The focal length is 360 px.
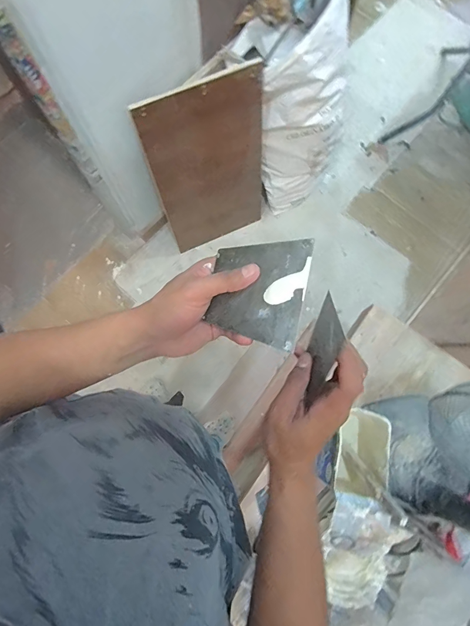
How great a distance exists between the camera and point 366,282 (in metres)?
1.554

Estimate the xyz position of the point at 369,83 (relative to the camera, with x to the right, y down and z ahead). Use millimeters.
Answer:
(668, -1139, 1765)

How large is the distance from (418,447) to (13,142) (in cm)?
209.4

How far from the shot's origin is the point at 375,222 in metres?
1.611

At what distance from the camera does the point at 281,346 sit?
32.2cm

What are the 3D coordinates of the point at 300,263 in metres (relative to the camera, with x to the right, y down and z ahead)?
(0.062, -0.047, 0.338)

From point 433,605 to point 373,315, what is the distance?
0.655m

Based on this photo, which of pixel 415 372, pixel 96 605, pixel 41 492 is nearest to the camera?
pixel 96 605

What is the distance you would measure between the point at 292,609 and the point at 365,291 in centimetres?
135.5

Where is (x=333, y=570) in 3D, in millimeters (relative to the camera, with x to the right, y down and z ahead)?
(215, 558, 772)

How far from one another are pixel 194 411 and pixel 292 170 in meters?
1.041

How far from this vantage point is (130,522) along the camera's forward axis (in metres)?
0.283

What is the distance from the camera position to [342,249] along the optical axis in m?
1.598

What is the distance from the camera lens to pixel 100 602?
0.218 meters

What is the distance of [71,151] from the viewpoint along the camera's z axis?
1.013 meters

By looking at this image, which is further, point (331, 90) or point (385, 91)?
point (385, 91)

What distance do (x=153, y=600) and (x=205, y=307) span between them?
23.0cm

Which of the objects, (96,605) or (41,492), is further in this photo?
(41,492)

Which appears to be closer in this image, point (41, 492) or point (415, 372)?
point (41, 492)

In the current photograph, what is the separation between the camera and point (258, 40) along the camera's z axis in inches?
42.39

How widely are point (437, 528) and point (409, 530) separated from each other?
0.220ft

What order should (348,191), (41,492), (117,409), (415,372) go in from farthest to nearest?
1. (348,191)
2. (415,372)
3. (117,409)
4. (41,492)

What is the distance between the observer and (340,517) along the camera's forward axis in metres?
0.648
